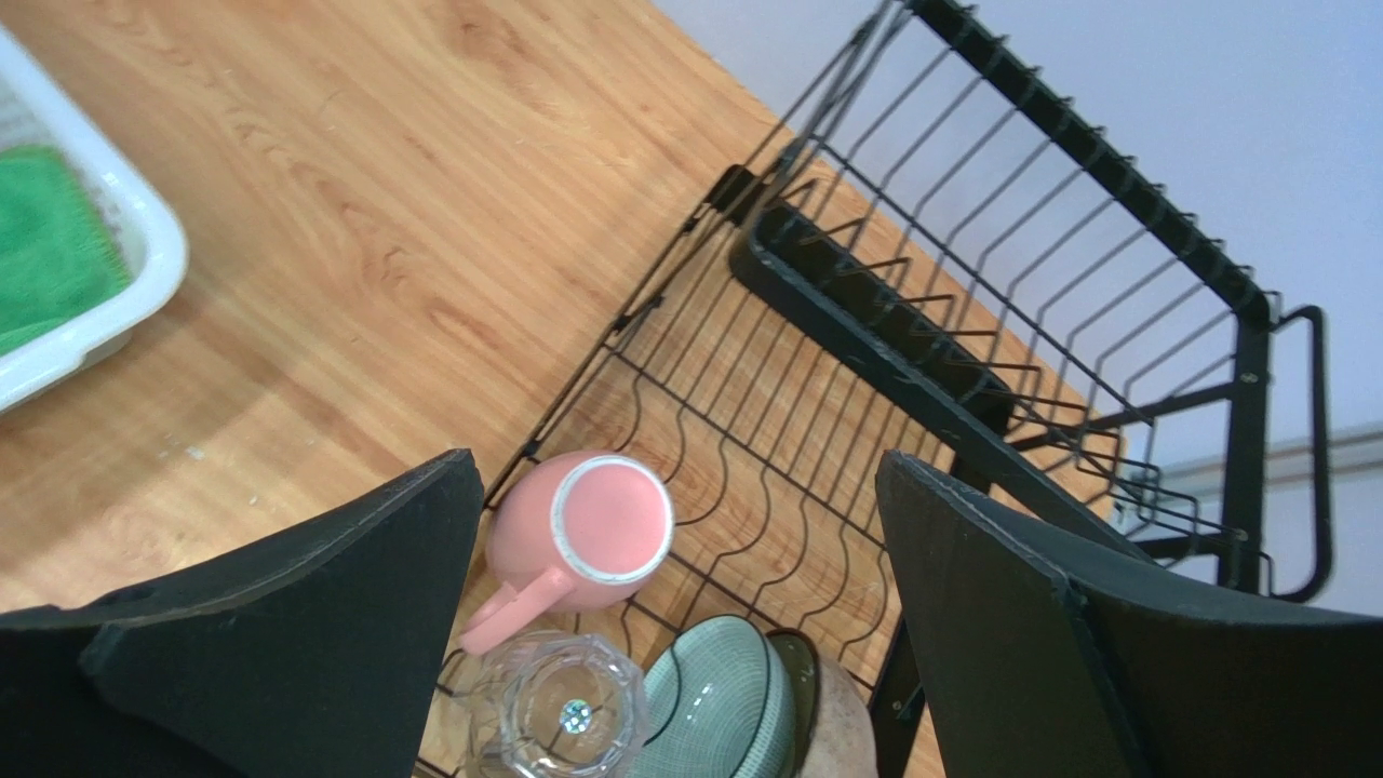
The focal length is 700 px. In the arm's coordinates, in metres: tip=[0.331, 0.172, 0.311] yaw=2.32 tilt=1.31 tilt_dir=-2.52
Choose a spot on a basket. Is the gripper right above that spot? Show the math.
Basket: at (40, 117)
Spot straight below the gripper: (472, 598)
Error right in the picture ≈ -0.212 m
Error up in the picture ≈ 0.177 m
Picture right, in the arm's axes = (cos(yaw), sin(yaw)) = (cos(2.32), sin(2.32)) = (-0.681, 0.732)
Picture up, in the arm's axes = (-sin(yaw), cos(yaw)) = (-0.732, -0.681)
Move = error right * picture right + error up * picture up = -0.212 * (-0.681, 0.732) + 0.177 * (-0.732, -0.681) = (0.015, -0.276) m
Goal = tip + move = (0.331, 0.172) + (0.015, -0.276) = (0.346, -0.104) m
Distance to move = sqrt(0.015^2 + (-0.276)^2) = 0.276 m
Lined up (within 0.02 m)? 0.276 >= 0.02, so no
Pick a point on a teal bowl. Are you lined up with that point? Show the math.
Teal bowl: at (717, 687)
Spot straight below the gripper: (472, 598)
Error right in the picture ≈ 0.134 m
Error up in the picture ≈ -0.048 m
Picture right, in the arm's axes = (cos(yaw), sin(yaw)) = (cos(2.32), sin(2.32)) = (-0.681, 0.732)
Picture up, in the arm's axes = (-sin(yaw), cos(yaw)) = (-0.732, -0.681)
Move = error right * picture right + error up * picture up = 0.134 * (-0.681, 0.732) + (-0.048) * (-0.732, -0.681) = (-0.056, 0.131) m
Goal = tip + move = (0.331, 0.172) + (-0.056, 0.131) = (0.275, 0.303) m
Distance to move = sqrt((-0.056)^2 + 0.131^2) = 0.142 m
Lined up (within 0.02 m)? 0.142 >= 0.02, so no
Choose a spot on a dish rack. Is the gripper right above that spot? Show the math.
Dish rack: at (828, 304)
Spot straight below the gripper: (472, 598)
Error right in the picture ≈ 0.073 m
Error up in the picture ≈ 0.076 m
Picture right, in the arm's axes = (cos(yaw), sin(yaw)) = (cos(2.32), sin(2.32)) = (-0.681, 0.732)
Picture up, in the arm's axes = (-sin(yaw), cos(yaw)) = (-0.732, -0.681)
Move = error right * picture right + error up * picture up = 0.073 * (-0.681, 0.732) + 0.076 * (-0.732, -0.681) = (-0.105, 0.002) m
Goal = tip + move = (0.331, 0.172) + (-0.105, 0.002) = (0.226, 0.174) m
Distance to move = sqrt((-0.105)^2 + 0.002^2) = 0.105 m
Lined up (within 0.02 m)? 0.105 >= 0.02, so no
